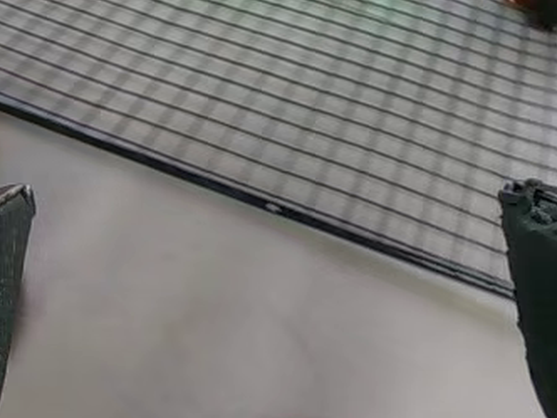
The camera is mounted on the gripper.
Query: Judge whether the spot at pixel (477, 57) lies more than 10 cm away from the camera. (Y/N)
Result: Y
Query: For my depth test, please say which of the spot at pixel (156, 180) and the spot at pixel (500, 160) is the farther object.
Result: spot at pixel (500, 160)
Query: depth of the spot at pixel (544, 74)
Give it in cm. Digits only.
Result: 30.2
